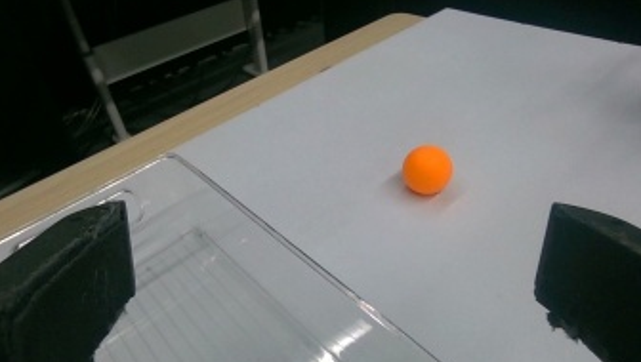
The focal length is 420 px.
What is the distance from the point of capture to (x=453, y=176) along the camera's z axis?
0.38m

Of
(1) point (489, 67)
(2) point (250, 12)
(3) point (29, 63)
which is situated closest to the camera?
(1) point (489, 67)

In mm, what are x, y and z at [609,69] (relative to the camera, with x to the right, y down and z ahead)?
(338, -131, 505)

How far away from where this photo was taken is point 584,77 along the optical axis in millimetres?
494

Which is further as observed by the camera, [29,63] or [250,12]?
[250,12]

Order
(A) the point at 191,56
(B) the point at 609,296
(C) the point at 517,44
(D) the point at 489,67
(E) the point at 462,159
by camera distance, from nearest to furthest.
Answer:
(B) the point at 609,296 → (E) the point at 462,159 → (D) the point at 489,67 → (C) the point at 517,44 → (A) the point at 191,56

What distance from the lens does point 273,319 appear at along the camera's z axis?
0.28 m

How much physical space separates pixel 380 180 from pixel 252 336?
0.18 meters

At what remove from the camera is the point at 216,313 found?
0.931ft

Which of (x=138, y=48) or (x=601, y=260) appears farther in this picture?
(x=138, y=48)

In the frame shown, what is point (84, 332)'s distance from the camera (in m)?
0.07

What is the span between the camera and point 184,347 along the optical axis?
0.868 ft

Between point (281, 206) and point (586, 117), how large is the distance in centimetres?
32.3

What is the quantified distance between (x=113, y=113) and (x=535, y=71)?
62.18 inches

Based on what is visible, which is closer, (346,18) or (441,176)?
(441,176)

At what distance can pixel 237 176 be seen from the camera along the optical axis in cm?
40.3

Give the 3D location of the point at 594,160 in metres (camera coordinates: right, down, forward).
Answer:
(0.244, -0.018, 0.381)

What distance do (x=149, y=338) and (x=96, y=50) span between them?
1654 mm

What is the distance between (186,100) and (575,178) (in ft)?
6.22

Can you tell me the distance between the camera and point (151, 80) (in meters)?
2.18

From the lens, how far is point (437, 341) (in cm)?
25.9

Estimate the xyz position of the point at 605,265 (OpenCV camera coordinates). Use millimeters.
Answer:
(50, 15, 74)

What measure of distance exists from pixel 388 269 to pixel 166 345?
162 mm
